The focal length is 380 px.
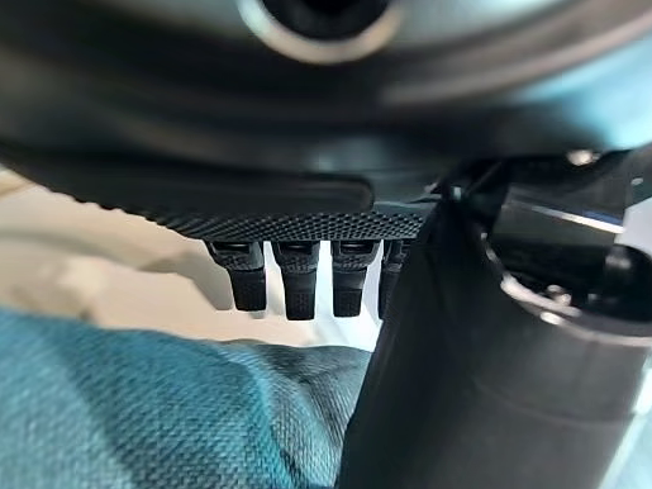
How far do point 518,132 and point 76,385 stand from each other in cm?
9.5

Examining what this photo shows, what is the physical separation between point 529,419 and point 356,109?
0.160 feet

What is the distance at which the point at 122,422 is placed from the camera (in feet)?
0.256

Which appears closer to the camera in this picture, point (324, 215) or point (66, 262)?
point (324, 215)

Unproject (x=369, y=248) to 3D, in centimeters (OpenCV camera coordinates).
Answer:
(1.4, 0.2, 12.6)

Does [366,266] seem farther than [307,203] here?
Yes

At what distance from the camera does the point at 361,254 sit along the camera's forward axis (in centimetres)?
13.1

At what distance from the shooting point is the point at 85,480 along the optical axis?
0.070m

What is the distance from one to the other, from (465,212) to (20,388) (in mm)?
92

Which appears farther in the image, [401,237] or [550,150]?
[401,237]

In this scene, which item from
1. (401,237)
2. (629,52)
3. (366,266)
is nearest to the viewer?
(629,52)

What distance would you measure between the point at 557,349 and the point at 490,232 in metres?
0.018

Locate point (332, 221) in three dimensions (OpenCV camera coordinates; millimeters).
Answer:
(1, -5, 84)

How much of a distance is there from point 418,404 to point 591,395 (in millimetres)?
24

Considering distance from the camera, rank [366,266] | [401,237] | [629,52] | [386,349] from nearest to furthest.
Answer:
[629,52] → [386,349] → [401,237] → [366,266]

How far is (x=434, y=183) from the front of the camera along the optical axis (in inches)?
2.46

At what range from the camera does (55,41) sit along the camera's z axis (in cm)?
4.7

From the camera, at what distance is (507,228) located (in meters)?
0.056

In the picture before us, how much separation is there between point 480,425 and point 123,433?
6.9 cm

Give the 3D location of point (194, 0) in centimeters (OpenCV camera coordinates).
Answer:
(-1.4, -2.6, 4.5)

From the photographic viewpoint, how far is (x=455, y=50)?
0.153ft

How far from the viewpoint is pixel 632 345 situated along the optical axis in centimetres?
4.6

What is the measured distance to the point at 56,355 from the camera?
0.085 meters
